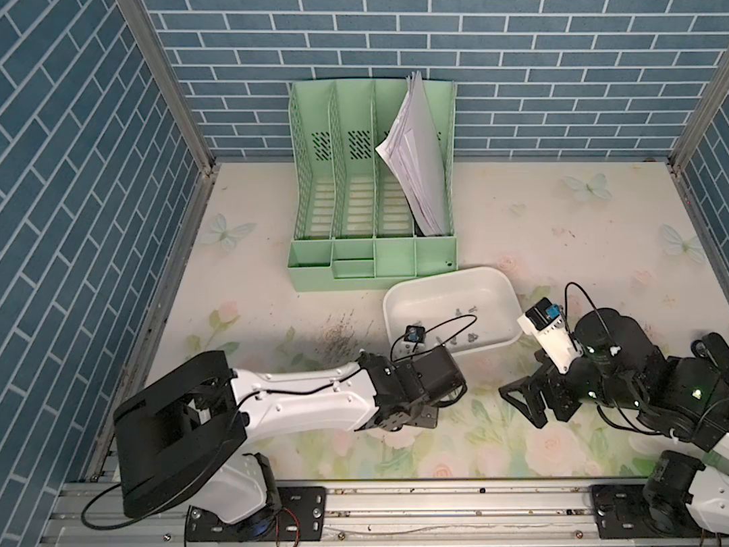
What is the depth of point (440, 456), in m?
0.808
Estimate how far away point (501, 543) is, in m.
0.737
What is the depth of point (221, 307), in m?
0.978
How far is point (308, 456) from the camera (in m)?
0.807
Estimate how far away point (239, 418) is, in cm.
44.1
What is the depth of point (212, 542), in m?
0.736
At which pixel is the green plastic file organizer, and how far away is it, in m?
(352, 224), 1.104 m
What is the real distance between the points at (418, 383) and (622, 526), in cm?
39.7
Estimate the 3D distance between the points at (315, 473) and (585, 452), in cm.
43.8
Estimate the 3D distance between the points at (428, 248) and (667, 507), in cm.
56.5
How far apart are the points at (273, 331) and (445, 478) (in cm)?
40.4
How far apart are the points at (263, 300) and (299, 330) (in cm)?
10.3
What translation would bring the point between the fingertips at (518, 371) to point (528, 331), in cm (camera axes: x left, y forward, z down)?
-0.2, -6.9, -7.8
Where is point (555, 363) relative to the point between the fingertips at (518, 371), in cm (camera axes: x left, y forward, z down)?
-3.2, -9.2, -4.2
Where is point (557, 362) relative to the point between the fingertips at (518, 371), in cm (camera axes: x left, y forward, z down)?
-3.4, -9.2, -4.2
